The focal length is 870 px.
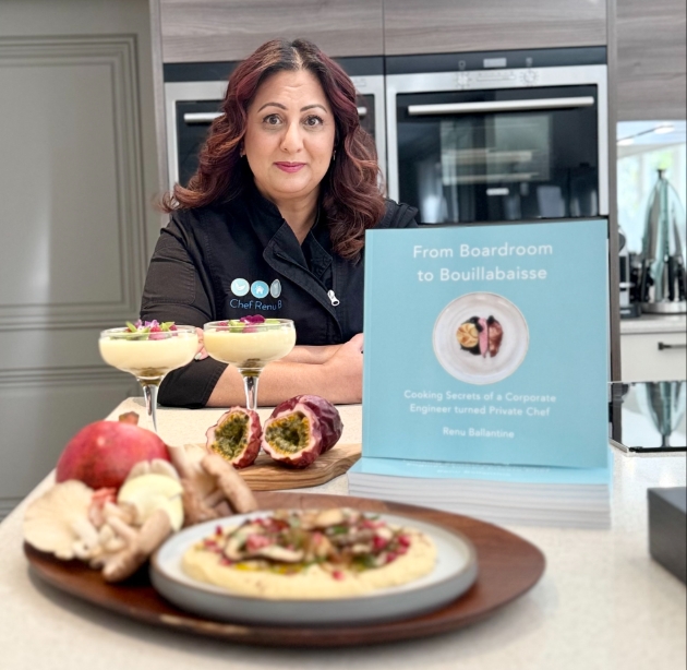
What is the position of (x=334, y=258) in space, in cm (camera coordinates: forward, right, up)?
(209, -2, 18)

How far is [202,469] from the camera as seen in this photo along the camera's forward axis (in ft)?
2.47

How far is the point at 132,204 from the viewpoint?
12.4 feet

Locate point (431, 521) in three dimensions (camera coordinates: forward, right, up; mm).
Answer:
(778, 78, -166)

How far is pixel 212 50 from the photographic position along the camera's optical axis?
3.02 meters

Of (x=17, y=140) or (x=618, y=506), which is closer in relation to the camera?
(x=618, y=506)

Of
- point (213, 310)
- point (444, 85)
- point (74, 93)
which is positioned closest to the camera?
point (213, 310)

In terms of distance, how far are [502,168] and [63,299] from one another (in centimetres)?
197

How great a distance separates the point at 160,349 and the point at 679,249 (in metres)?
3.07

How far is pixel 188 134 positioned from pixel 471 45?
1.04 meters

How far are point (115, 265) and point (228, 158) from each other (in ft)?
6.07

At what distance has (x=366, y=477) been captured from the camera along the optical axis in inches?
35.5

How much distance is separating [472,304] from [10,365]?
3324 mm

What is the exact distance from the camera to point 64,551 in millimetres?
681

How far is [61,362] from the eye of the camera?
382 cm

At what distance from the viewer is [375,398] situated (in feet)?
3.09

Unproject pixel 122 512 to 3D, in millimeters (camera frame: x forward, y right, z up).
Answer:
(679, -172, -138)

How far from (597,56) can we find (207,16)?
136cm

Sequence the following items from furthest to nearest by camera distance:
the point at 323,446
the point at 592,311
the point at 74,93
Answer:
the point at 74,93 > the point at 323,446 > the point at 592,311

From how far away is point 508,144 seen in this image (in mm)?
3084

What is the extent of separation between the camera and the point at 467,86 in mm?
3035

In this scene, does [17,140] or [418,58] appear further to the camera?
[17,140]

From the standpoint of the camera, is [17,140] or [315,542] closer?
[315,542]
